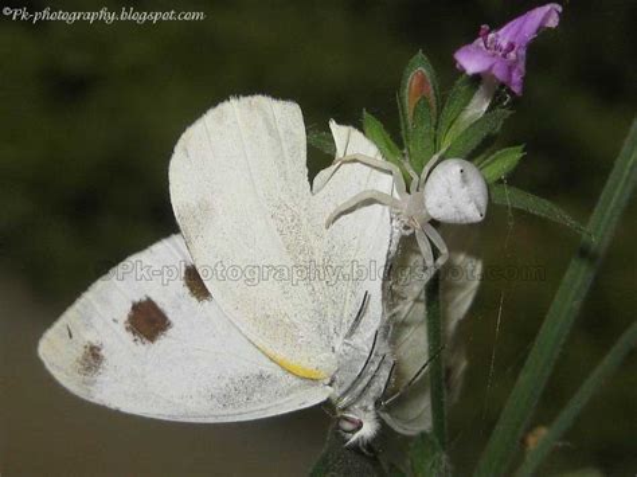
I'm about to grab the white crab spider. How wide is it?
About 0.009 m.
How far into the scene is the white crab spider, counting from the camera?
About 0.127 m from the camera.
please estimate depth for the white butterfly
About 0.139 m from the camera.
